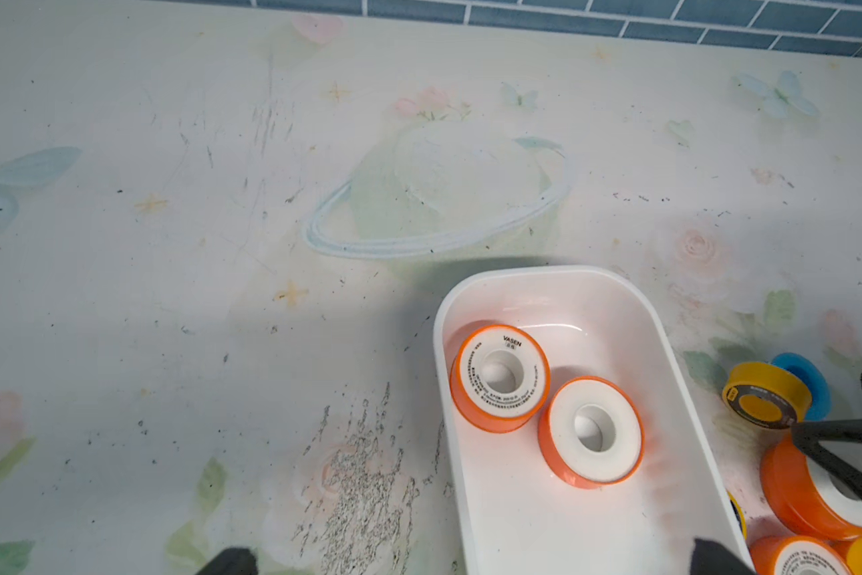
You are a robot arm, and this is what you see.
Q1. Would lining up on the printed orange roll at <498, 380> mean heading right? Reply YES or NO.
A1. YES

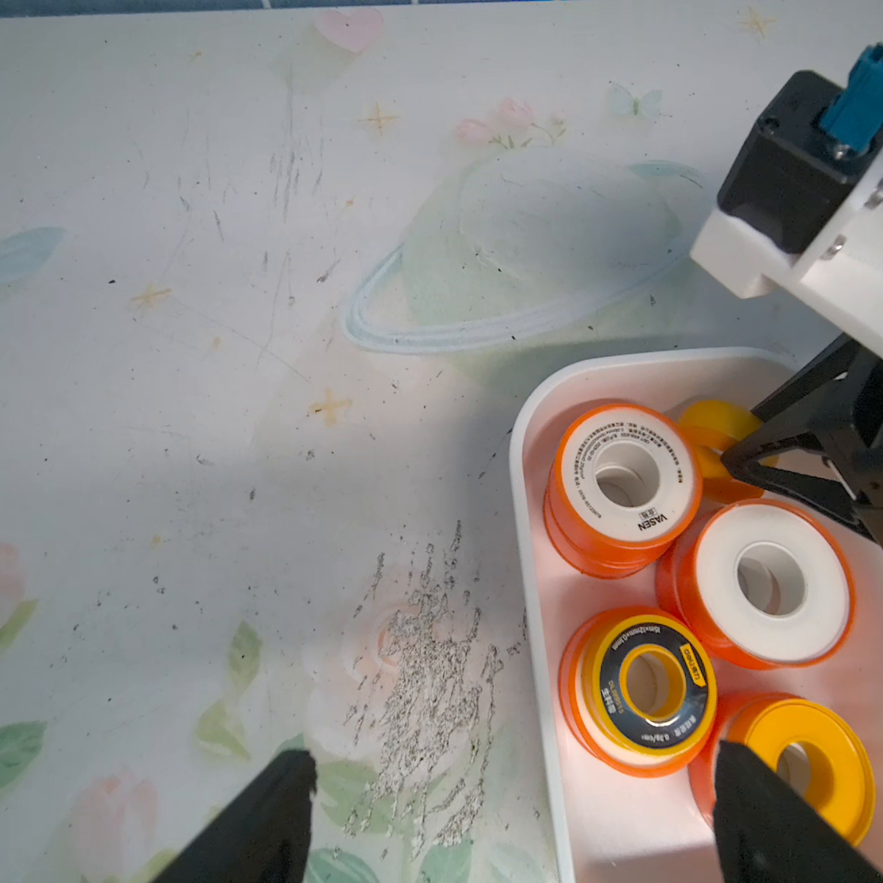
Q2. Would lining up on the white-faced orange roll at <622, 486> mean heading right? Reply YES or NO.
A2. YES

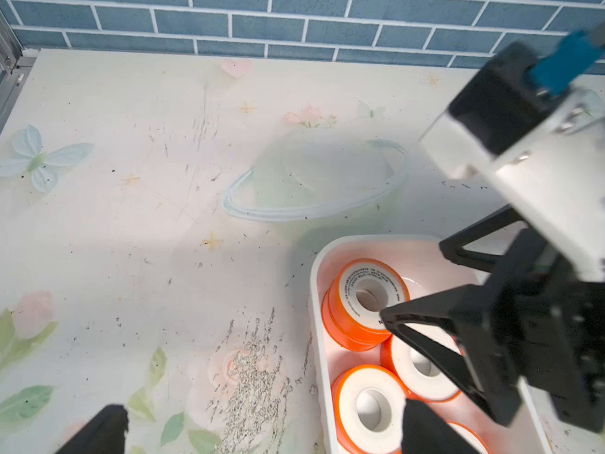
Q3. Would lining up on the labelled roll at <368, 389> mean heading right? Reply YES or NO.
A3. YES

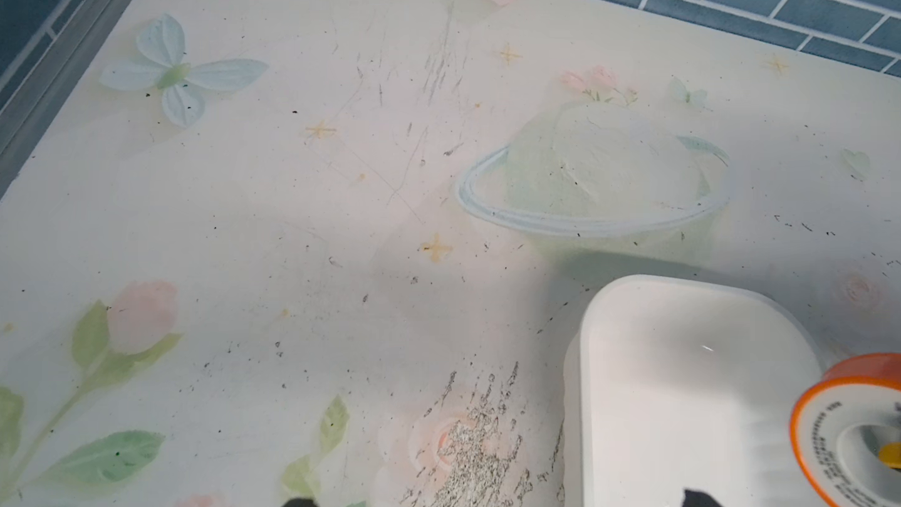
Q4. Would lining up on the printed orange roll at <879, 393> mean heading right? Reply YES or NO.
A4. YES

